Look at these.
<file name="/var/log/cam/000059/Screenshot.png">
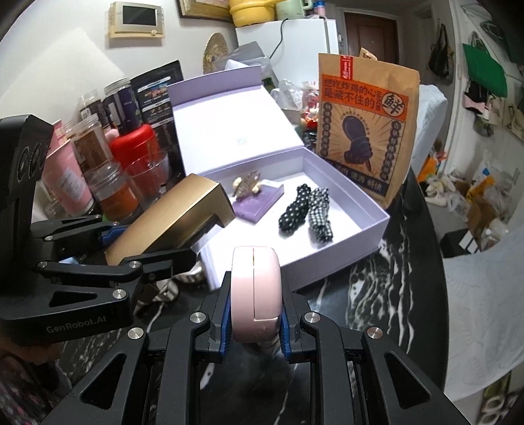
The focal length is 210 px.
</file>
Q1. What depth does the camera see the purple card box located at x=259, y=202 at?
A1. Roughly 33.0 cm from the viewpoint.

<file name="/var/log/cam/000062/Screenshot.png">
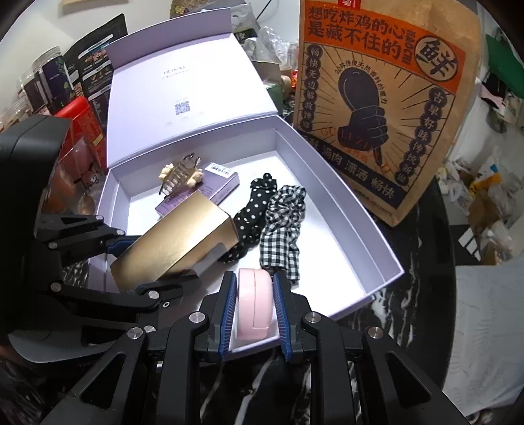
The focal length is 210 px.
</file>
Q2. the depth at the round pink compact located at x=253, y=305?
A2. About 10.7 cm.

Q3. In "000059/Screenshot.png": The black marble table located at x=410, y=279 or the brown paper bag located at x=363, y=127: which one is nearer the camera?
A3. That's the black marble table.

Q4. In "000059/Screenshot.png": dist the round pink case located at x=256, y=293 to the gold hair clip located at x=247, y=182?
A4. ~27.0 cm

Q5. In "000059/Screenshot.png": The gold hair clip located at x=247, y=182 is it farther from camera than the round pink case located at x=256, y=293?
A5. Yep

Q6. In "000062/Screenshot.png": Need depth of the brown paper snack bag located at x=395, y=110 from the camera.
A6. 12.8 cm.

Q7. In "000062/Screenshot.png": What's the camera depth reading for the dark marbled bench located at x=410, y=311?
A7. It's 13.8 cm away.

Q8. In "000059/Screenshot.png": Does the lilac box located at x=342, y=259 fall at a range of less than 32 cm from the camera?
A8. Yep

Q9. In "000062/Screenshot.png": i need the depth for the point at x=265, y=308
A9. It's 10.8 cm away.

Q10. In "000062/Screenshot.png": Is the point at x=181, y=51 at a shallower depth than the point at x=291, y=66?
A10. Yep

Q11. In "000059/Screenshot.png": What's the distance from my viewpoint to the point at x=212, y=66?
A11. That's 59.6 cm.

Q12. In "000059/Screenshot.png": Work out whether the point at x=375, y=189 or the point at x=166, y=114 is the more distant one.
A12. Looks like the point at x=166, y=114.

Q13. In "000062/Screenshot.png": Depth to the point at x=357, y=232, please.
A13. It's 15.3 cm away.

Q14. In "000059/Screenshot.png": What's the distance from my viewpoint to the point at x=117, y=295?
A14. I'd estimate 7.3 cm.

